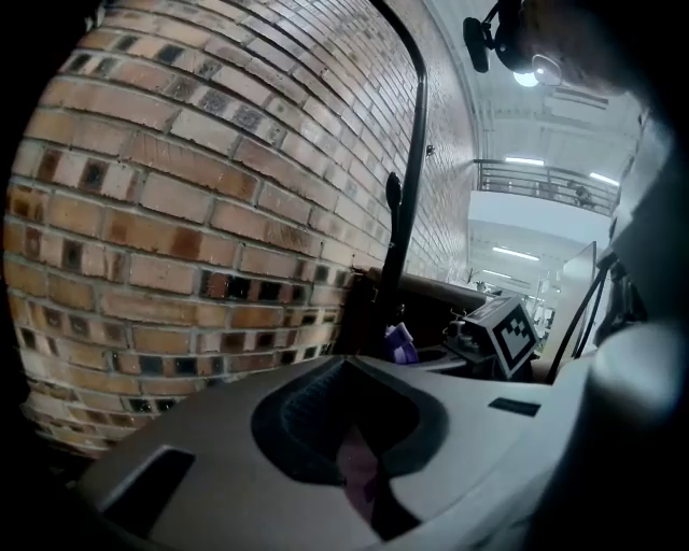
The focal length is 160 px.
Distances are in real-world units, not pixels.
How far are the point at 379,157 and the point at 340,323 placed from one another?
57.9cm

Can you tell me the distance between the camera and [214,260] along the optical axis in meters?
0.240

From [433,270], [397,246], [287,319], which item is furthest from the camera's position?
[433,270]

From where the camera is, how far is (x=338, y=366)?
0.097m

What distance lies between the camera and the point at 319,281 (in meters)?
0.424

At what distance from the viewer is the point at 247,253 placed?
279mm

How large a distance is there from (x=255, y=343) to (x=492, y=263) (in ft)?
20.248

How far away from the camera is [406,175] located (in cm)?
19.4

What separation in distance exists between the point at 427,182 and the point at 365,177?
0.603 m

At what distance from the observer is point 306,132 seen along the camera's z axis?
0.937ft

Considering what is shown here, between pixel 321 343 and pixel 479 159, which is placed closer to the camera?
pixel 321 343

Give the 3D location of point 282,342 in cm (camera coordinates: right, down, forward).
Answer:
(-16.1, 17.4, 38.7)

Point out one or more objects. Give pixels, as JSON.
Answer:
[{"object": "mauve strip", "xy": [361, 475]}]

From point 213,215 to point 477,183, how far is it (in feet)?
14.535

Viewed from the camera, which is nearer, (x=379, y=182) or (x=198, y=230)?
(x=198, y=230)

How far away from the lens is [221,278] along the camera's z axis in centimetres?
25.4

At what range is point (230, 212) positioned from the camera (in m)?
0.240

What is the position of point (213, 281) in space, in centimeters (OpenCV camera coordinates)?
(-23.6, 1.1, 24.6)
